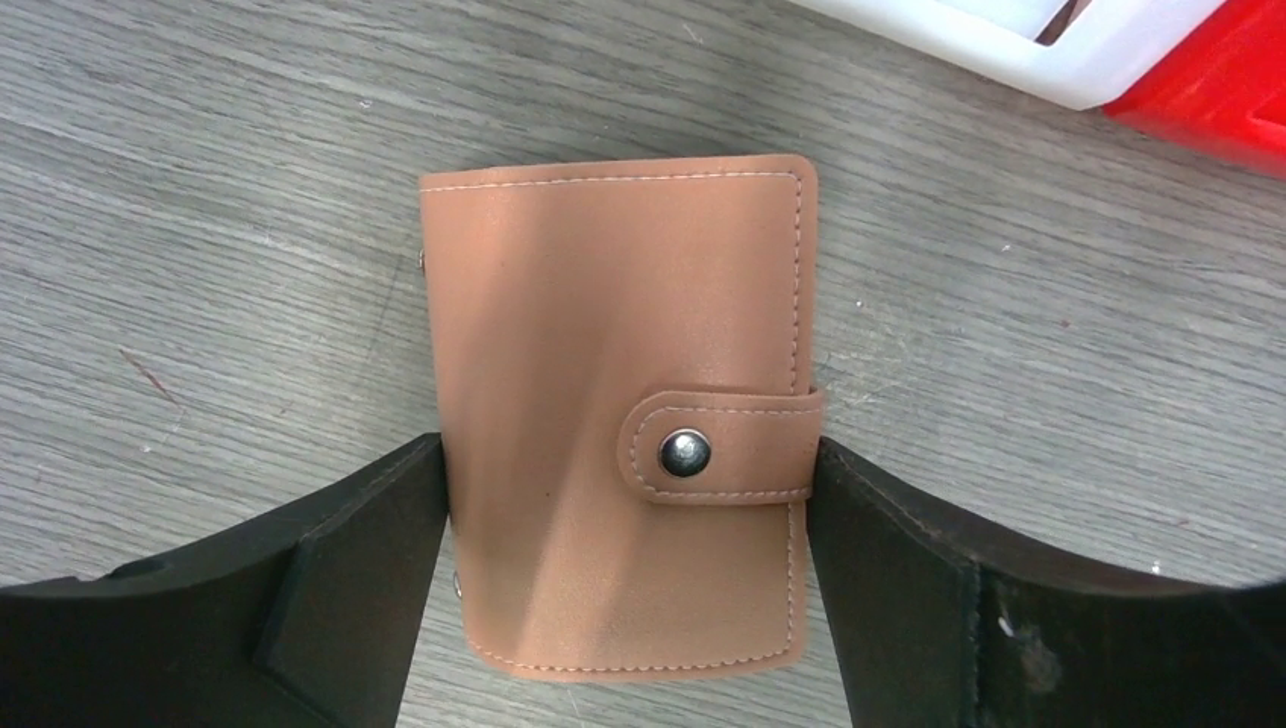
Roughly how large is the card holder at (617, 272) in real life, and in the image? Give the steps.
Actual size: about 9.9 cm
Opposite edges: (617, 163), (639, 680)
Size in pixels = sqrt((639 - 617)^2 + (680 - 163)^2) = 517 px
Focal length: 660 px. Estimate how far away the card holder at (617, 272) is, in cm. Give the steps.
Distance from the camera = focal length * actual size / size in pixels = 660 * 9.9 / 517 = 12.6 cm
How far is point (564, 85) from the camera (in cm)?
13.3
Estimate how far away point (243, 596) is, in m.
0.072
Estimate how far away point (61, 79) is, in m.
0.134
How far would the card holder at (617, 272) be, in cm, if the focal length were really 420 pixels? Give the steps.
Distance from the camera = focal length * actual size / size in pixels = 420 * 9.9 / 517 = 8.0 cm
